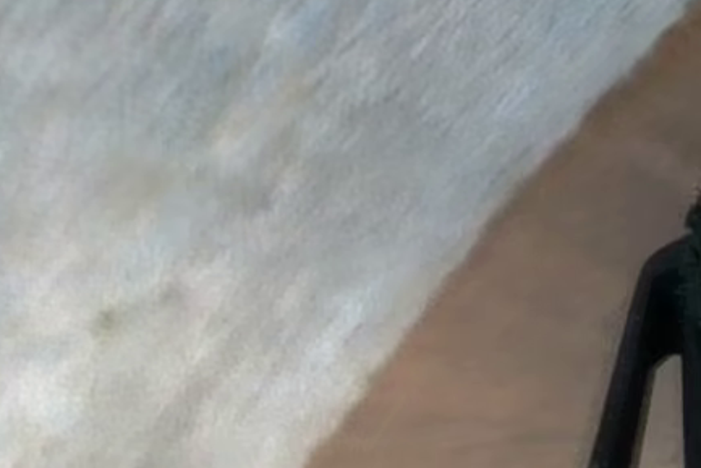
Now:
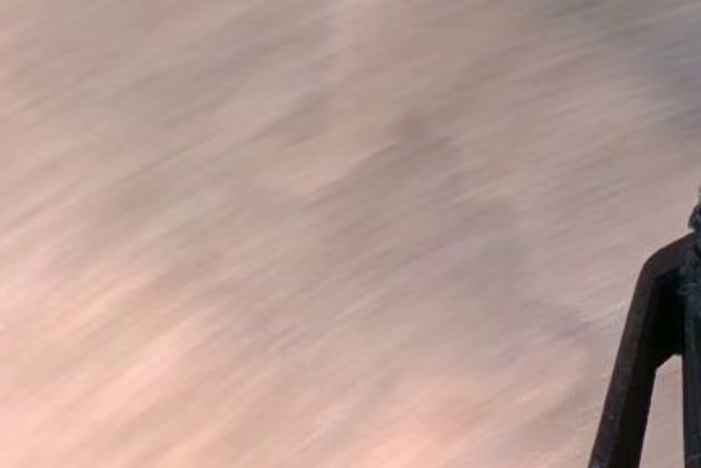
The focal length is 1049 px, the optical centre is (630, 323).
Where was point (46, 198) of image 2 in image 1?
out of view
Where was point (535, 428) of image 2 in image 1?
[228, 202]
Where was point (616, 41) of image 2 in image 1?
out of view
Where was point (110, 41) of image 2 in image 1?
out of view
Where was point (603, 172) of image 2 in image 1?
out of view
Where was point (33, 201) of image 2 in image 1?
out of view
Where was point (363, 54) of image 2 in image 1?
out of view
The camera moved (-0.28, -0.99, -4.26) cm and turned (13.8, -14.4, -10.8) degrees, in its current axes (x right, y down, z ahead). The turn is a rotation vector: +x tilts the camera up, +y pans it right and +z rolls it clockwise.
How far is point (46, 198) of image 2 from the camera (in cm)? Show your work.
Match in image 1: out of view, so can't triangulate
Depth by eye ≈ 24.4 cm
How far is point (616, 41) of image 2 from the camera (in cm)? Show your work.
Match in image 1: out of view, so can't triangulate
Depth by eye ≈ 27.6 cm
